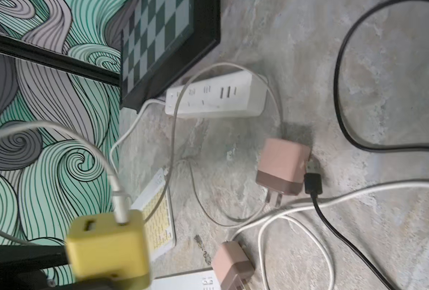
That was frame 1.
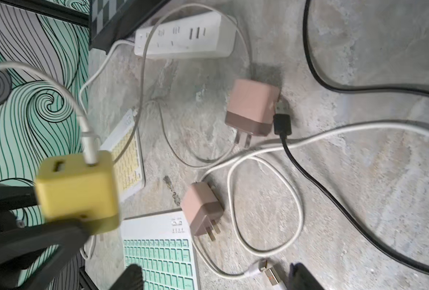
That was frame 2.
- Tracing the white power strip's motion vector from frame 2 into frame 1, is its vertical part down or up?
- Down
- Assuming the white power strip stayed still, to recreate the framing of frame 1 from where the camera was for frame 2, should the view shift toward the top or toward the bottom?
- Toward the top
